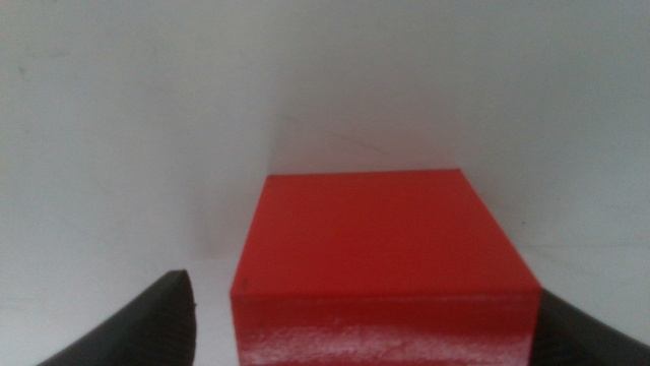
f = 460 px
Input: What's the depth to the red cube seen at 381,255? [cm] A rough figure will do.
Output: 9 cm
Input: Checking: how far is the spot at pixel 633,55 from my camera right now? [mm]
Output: 108 mm
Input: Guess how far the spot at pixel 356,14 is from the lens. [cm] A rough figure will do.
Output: 11 cm
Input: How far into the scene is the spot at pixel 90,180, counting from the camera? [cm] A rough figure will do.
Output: 12 cm
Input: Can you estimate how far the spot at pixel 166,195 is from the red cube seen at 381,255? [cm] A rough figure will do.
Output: 7 cm
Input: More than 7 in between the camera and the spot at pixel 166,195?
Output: No
